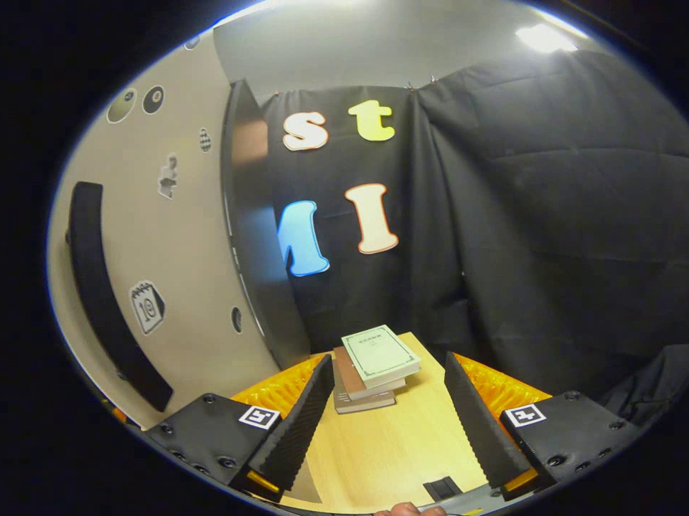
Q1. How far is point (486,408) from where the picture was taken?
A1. 6.4 cm.

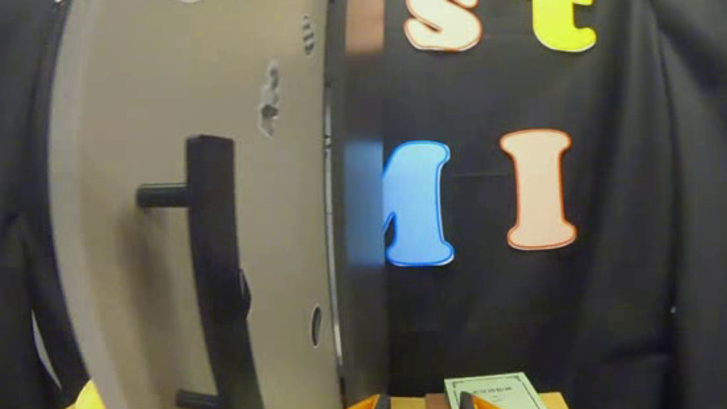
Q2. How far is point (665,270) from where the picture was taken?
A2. 77.4 cm.

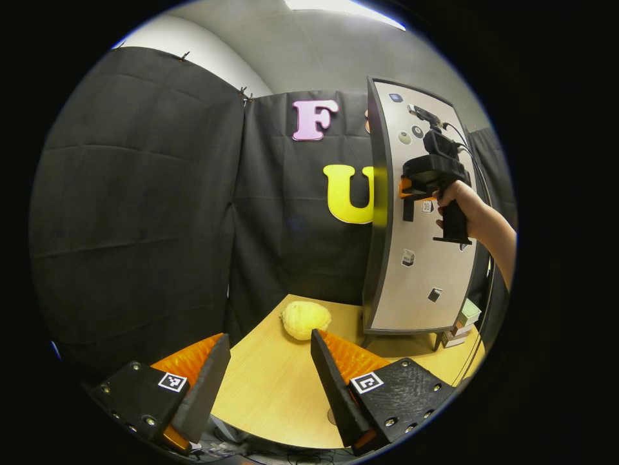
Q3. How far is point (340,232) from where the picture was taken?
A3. 99.3 cm.

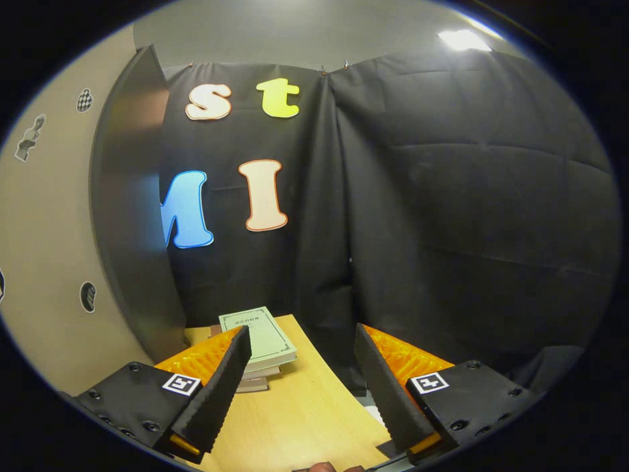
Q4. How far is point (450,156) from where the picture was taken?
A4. 53.0 cm.

